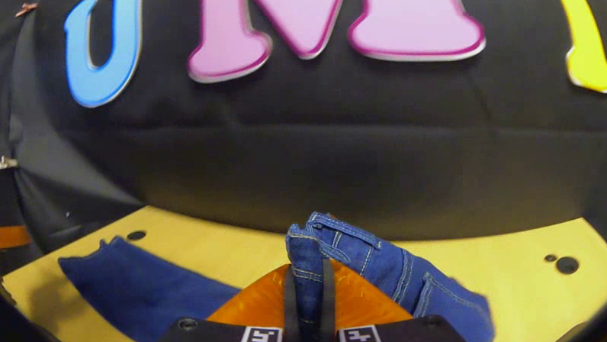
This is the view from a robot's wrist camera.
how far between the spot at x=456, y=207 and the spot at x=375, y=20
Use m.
0.314

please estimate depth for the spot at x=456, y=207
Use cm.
31.8

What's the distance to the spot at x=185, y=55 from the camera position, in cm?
28.2

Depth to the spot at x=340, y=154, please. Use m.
0.314

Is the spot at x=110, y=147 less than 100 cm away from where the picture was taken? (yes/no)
Yes.

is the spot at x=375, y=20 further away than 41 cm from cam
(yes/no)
No.

